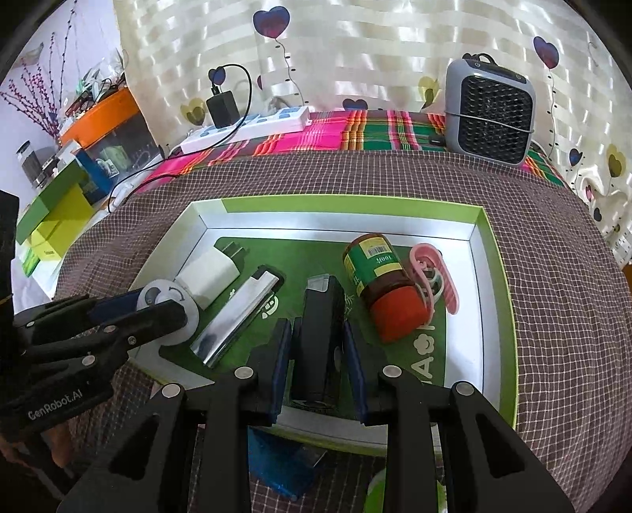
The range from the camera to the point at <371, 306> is 4.7 inches.
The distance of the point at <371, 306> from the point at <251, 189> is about 7.7 inches.
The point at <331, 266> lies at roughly 6.6 inches from the camera.
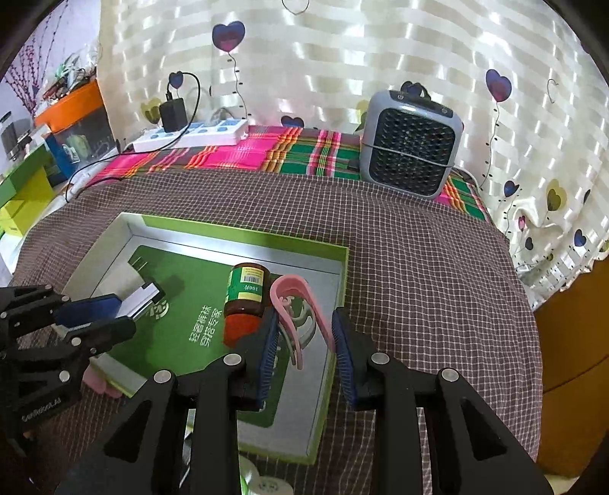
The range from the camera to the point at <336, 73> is 12.3 inches.
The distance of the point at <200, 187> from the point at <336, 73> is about 11.8 inches.
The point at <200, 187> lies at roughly 11.0 inches from the camera.
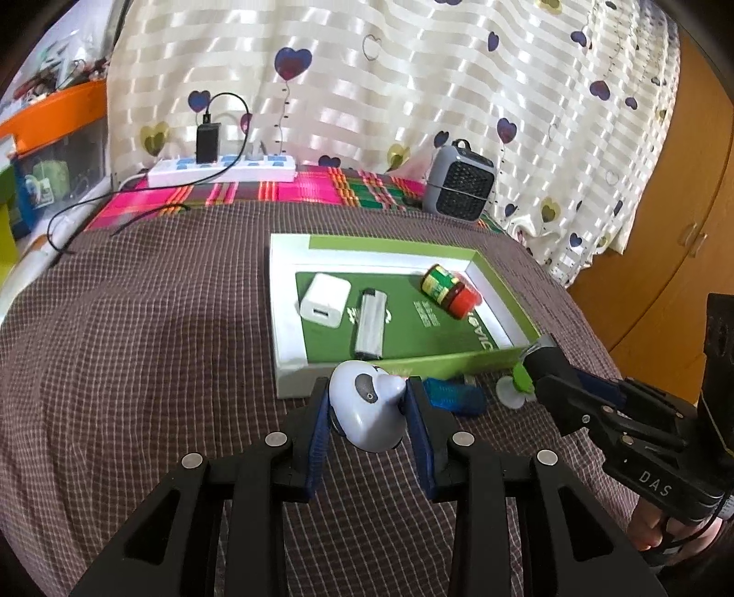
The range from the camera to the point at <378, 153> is 20.5 inches.
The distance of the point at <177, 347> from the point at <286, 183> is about 13.2 inches.
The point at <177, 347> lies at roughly 6.9 inches from the camera.
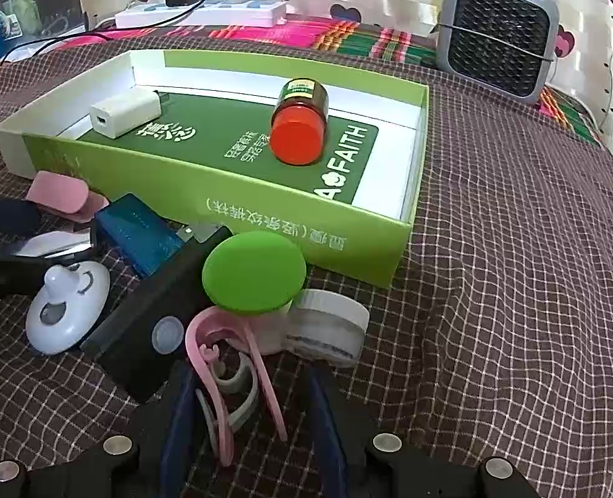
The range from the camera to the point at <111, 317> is 4.3 inches.
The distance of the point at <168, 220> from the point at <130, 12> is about 19.6 inches.
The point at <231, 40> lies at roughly 14.4 inches from the camera.
